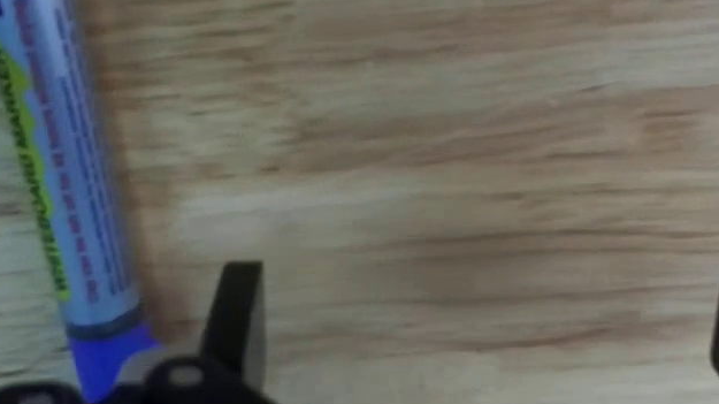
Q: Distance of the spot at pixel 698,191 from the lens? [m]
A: I'd estimate 0.199 m.
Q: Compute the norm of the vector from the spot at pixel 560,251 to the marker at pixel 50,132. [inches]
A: It's about 4.7 in.
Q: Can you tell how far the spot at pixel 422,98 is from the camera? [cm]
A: Close to 18.4 cm.
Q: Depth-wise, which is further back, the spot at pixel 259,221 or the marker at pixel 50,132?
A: Probably the spot at pixel 259,221.
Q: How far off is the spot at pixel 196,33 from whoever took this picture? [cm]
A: Around 17.4 cm.
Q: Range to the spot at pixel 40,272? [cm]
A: It's roughly 19.4 cm from the lens.
